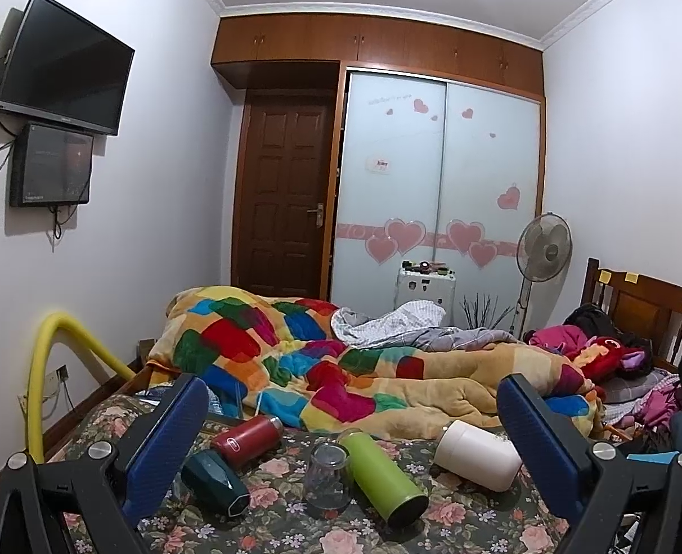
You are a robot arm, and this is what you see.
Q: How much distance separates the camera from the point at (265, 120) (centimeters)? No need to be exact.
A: 287
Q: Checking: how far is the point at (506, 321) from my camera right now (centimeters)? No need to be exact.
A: 219
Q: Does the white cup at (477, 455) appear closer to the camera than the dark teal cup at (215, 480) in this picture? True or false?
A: False.
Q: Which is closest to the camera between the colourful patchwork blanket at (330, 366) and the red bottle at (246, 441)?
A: red bottle
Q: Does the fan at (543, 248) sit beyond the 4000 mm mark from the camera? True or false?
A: False.
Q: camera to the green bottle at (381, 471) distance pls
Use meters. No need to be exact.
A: 0.43
